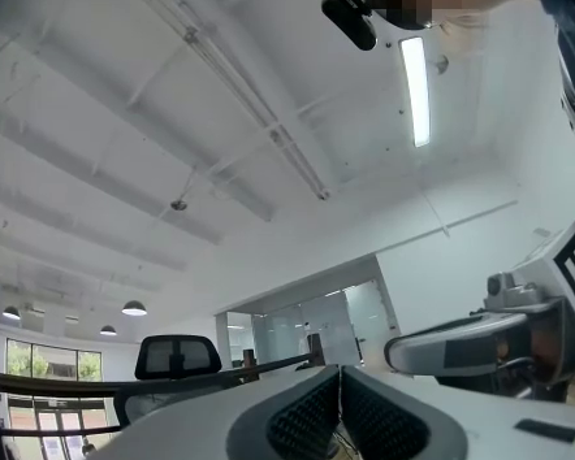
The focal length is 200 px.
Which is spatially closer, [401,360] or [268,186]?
[401,360]

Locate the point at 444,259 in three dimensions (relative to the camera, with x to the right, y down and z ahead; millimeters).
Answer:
(1986, 308, 1978)

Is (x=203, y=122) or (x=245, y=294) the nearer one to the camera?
(x=203, y=122)

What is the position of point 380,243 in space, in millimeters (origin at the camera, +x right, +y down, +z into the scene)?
(1282, 162, 2520)

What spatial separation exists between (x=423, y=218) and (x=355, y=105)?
1.728 m

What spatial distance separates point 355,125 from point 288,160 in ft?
3.276

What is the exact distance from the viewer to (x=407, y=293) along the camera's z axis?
6.826 ft

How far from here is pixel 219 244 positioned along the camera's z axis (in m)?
4.522

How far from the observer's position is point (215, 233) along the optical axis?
14.246 ft

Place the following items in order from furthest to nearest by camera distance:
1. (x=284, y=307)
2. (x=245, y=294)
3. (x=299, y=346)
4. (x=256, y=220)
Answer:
(x=284, y=307) > (x=299, y=346) > (x=256, y=220) > (x=245, y=294)

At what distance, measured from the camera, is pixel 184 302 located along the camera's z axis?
461.1cm

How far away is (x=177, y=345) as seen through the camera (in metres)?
0.727

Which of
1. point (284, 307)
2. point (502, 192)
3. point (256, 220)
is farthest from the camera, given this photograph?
point (284, 307)

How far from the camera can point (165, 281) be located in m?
5.204

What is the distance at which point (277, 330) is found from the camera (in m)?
5.123

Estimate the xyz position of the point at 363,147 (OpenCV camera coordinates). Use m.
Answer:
(1.045, -1.240, 2.673)

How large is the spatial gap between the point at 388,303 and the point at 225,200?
12.410 ft

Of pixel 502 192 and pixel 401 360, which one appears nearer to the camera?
pixel 401 360

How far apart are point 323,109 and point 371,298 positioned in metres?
3.877

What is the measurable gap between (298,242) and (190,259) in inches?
124.54

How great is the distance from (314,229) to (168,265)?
3.738 m

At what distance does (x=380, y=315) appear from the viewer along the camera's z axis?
3770mm

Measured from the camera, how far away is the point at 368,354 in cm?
357.3
